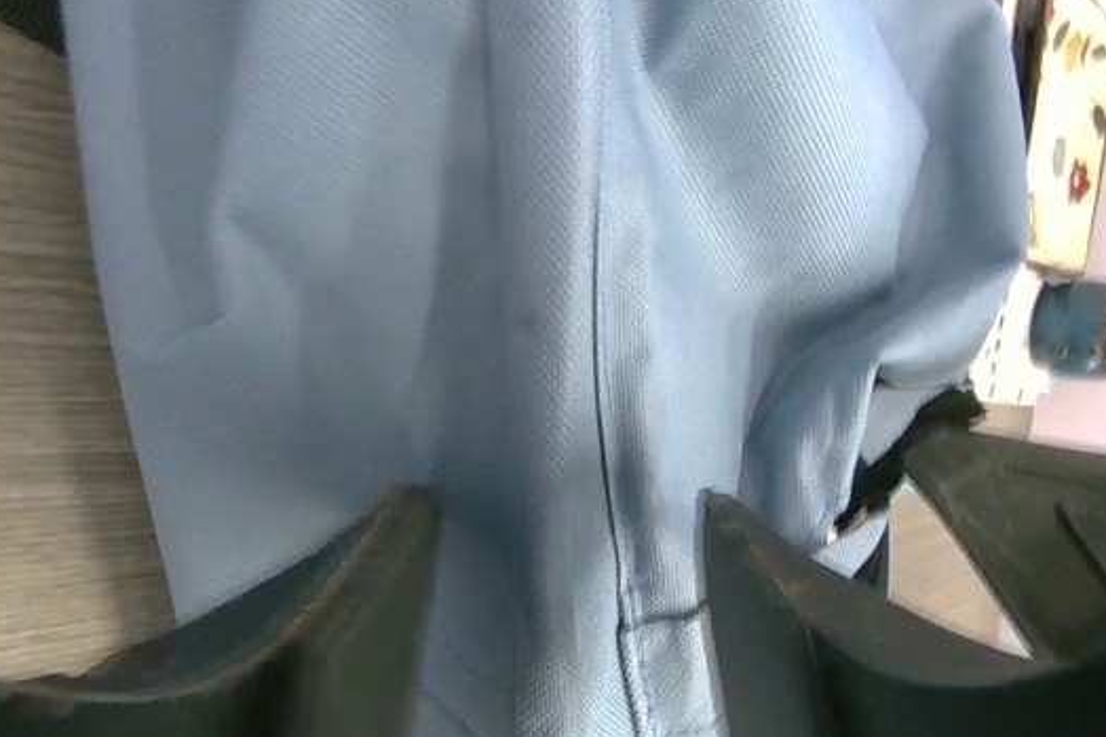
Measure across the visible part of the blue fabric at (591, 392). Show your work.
Actual span ≈ 17.1 cm
Opposite edges: (125, 392), (931, 392)
Span in pixels = 931 − 125 = 806 px
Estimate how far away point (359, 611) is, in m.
0.089
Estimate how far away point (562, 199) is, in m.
0.124
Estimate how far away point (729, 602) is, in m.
0.109
